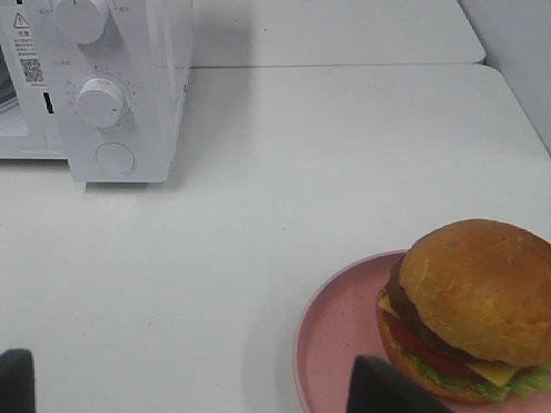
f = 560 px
- Can you tell me the distance from the gripper's fingers to the burger at (466, 312) in cm? A rough figure will do. Digits only.
= 25
